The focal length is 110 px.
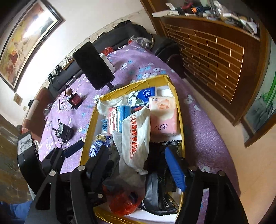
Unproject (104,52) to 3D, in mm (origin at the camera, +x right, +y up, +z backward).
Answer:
(-398, 825, -1096)

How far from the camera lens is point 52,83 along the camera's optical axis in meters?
1.31

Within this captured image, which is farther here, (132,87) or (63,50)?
(63,50)

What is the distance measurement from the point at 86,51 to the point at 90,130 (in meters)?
0.24

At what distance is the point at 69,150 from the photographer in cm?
18.6

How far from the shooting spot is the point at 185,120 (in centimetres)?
19.7

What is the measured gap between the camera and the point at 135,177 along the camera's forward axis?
0.536 feet

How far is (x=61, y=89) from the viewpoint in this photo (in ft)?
4.52

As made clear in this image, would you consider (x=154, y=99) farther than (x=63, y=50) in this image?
No

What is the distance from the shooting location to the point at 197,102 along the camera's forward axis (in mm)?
212

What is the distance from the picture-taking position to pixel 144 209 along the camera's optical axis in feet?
0.40

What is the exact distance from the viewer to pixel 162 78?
234 mm

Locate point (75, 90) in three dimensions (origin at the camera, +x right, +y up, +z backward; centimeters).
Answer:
(-40.1, 18.7, -59.5)

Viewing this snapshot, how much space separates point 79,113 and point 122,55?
0.37 m

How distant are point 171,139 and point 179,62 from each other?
45.46 inches

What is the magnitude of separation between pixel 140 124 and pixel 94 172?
0.12 metres

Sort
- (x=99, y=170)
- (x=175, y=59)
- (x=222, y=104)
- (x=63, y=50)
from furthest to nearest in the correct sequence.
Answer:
(x=63, y=50), (x=175, y=59), (x=222, y=104), (x=99, y=170)
